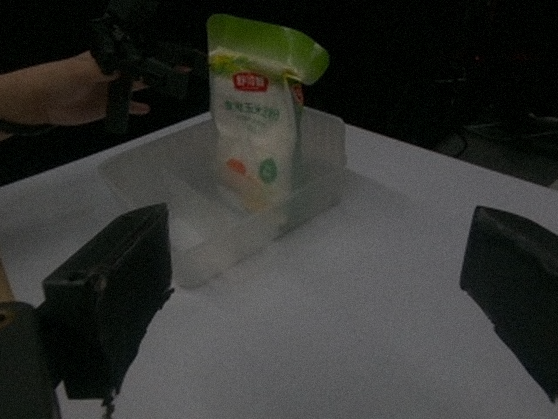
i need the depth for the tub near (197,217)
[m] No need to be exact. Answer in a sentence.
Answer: I'd say 0.40 m.
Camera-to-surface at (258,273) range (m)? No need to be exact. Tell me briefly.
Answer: Roughly 0.36 m from the viewpoint.
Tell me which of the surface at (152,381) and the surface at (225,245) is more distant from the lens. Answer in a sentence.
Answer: The surface at (225,245), it's more distant.
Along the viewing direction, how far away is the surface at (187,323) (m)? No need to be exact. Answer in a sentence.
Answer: The depth is 0.32 m.
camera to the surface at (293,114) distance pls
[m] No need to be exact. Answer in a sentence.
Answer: The depth is 0.35 m.
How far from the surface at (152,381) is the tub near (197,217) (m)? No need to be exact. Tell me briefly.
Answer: Straight line: 0.17 m.
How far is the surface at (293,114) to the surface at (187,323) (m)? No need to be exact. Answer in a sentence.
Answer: My estimate is 0.21 m.
